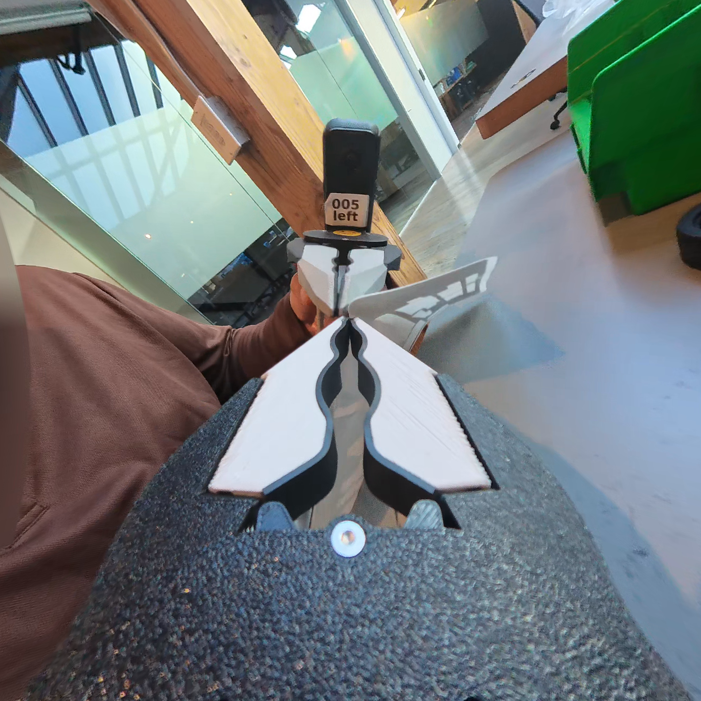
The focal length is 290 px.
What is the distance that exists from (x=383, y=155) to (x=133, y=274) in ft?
11.538

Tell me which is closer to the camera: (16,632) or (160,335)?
(16,632)

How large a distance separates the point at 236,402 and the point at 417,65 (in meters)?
5.587

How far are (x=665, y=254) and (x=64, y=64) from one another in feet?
11.935

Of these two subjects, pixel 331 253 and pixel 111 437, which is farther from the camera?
pixel 111 437

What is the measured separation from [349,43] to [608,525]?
475.8 cm

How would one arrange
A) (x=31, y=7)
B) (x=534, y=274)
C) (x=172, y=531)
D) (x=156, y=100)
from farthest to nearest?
(x=156, y=100) → (x=31, y=7) → (x=534, y=274) → (x=172, y=531)

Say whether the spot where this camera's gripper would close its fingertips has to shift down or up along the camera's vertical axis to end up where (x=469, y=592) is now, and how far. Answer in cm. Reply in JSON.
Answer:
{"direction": "down", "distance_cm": 5.1}

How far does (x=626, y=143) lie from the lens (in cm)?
18.4

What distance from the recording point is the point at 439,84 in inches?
189.21

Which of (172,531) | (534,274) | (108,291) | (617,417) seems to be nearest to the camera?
(172,531)

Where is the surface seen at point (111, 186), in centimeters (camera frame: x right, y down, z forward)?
(-142.9, -97.9, 175.8)

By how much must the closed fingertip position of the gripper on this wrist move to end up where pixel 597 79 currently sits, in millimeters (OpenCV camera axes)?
(142, -141, 15)

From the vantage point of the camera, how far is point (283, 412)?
8.3 centimetres

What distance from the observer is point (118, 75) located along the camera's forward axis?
2245 mm

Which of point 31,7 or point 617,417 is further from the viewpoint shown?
point 31,7

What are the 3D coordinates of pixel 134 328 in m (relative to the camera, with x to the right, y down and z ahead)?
(-0.248, -0.026, 0.338)

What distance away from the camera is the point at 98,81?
2.181m

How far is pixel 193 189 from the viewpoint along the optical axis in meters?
2.002

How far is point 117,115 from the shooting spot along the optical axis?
215.6 centimetres

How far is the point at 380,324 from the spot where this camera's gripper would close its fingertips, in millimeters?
18

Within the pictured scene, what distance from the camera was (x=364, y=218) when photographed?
27.1 centimetres

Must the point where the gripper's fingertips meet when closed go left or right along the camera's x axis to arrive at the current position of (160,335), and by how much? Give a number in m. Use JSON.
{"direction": "left", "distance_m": 0.226}

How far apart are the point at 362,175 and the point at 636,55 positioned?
167 mm

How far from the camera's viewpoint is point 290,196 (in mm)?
776

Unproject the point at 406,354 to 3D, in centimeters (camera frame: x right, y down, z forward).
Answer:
(2.1, 0.2, 10.8)

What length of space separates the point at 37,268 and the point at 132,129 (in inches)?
88.68
